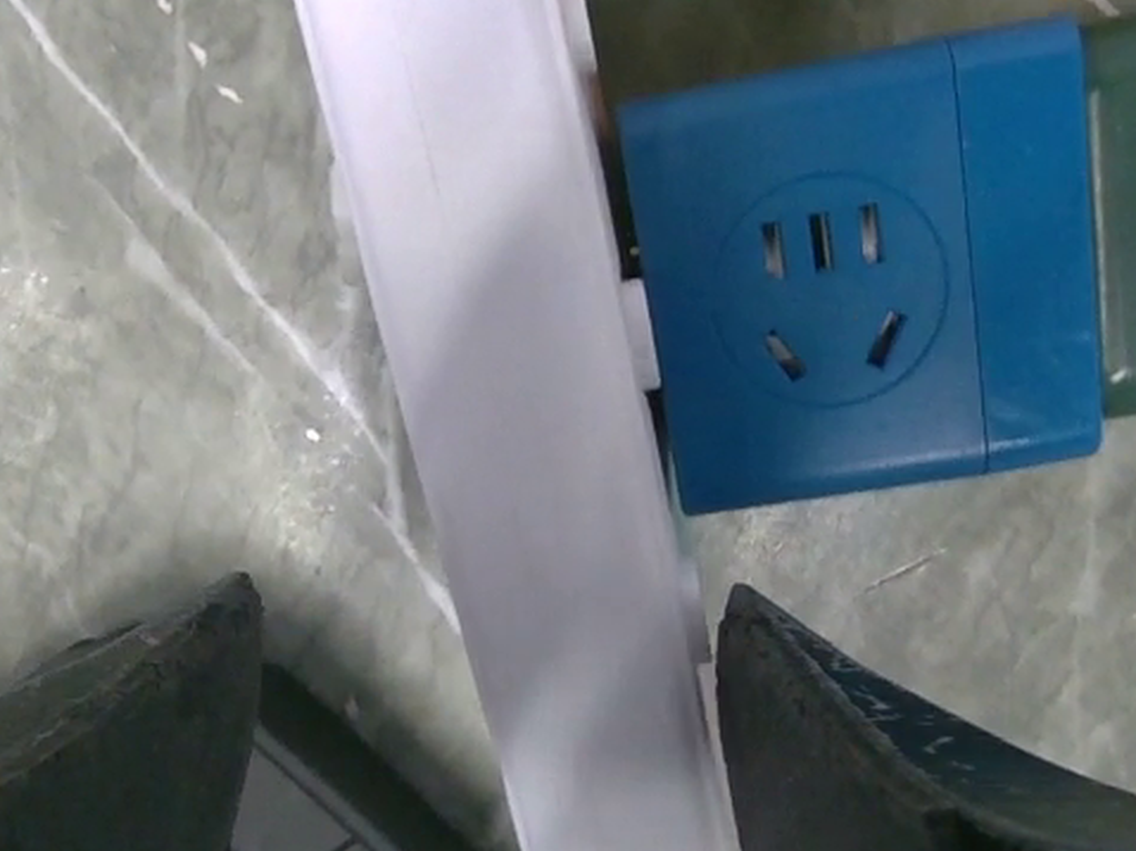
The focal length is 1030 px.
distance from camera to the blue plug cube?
13.4 cm.

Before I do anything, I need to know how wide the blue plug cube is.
5.7 cm.

